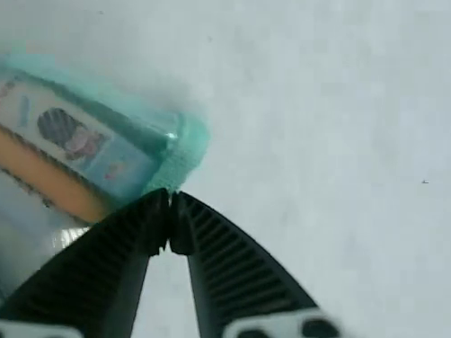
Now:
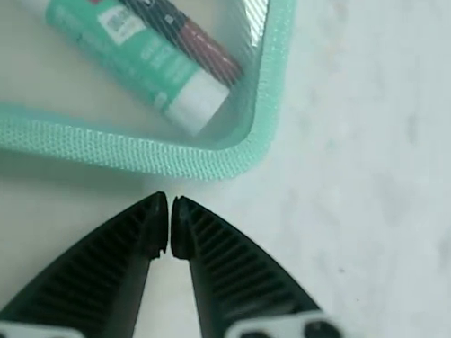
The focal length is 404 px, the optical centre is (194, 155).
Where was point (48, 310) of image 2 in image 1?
on the gripper
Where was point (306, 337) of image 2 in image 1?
on the gripper
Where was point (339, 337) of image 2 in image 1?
on the gripper
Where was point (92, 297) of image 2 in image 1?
on the gripper
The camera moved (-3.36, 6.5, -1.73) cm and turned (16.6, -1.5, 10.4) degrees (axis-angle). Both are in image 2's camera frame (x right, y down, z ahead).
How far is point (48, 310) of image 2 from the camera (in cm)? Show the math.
Match in image 1: it moves with the camera, so can't triangulate
Depth ≈ 8.8 cm
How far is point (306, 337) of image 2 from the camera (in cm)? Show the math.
Match in image 1: it moves with the camera, so can't triangulate
Depth ≈ 7.9 cm
